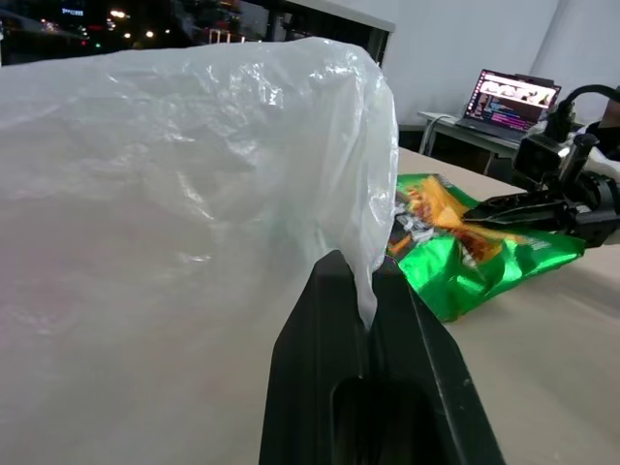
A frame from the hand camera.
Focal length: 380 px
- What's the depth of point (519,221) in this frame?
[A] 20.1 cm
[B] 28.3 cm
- B
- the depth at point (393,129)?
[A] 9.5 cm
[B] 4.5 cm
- A
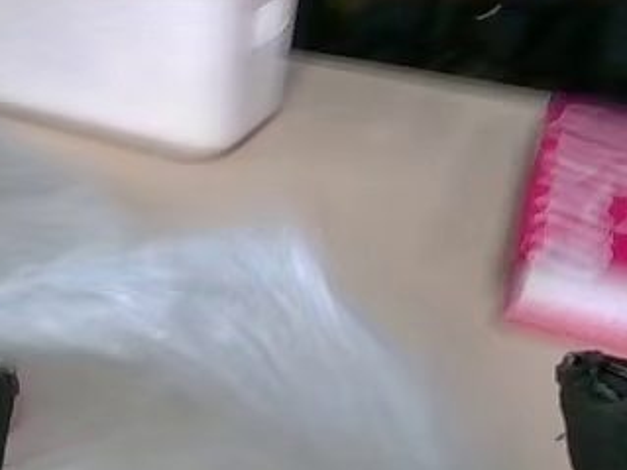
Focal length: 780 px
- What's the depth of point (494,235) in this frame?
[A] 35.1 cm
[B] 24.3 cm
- A
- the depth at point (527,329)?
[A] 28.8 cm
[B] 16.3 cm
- A
